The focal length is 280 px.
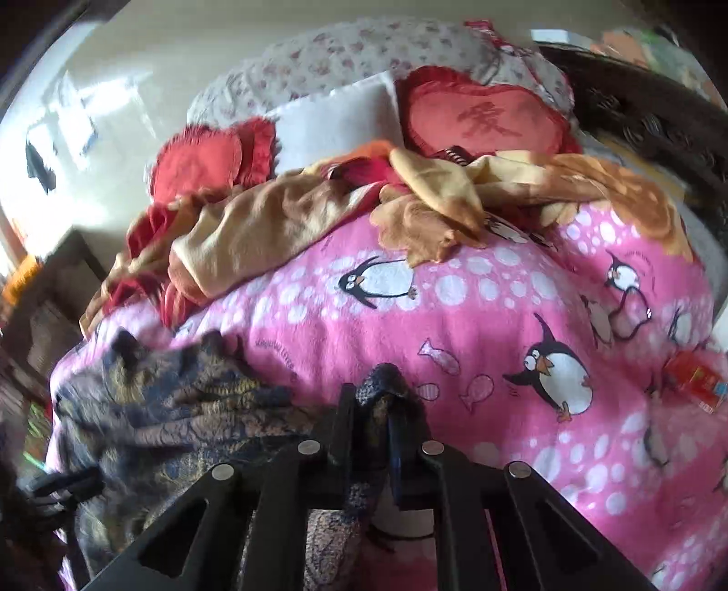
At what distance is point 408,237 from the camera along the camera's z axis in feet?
0.651

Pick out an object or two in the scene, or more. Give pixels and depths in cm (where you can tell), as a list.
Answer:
- garment (173, 409): 13.7 cm
- small red packet (696, 377)
- bedspread (500, 309): 14.5 cm

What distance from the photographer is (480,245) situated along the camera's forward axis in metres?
0.178

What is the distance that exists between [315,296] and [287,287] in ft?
0.103

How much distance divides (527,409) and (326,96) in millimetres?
676

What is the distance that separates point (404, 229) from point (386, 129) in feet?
1.426

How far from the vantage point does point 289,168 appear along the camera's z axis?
47.8cm

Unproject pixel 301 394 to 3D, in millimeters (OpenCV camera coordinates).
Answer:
(-35, 39, 145)

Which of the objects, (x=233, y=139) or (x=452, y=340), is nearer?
(x=452, y=340)

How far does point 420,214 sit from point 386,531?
0.207 metres

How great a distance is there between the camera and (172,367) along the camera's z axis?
0.526ft

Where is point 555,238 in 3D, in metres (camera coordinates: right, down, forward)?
(0.214, -0.094, 0.256)

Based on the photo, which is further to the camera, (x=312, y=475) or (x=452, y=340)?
(x=452, y=340)

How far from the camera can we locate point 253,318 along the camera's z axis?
0.190 meters

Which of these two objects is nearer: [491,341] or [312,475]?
[312,475]

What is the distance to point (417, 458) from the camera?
0.074 m

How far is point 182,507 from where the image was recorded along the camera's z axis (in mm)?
47

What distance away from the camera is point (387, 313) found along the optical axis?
160mm
